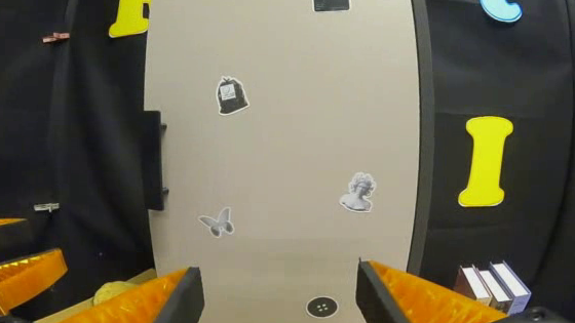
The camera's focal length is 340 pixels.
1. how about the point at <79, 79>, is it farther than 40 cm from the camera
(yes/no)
Yes
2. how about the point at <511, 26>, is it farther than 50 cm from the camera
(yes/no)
Yes
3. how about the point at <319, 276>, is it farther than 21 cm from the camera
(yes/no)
Yes
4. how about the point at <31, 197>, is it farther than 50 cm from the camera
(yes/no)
Yes
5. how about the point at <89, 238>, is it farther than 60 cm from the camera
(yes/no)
Yes
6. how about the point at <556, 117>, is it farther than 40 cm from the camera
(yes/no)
Yes
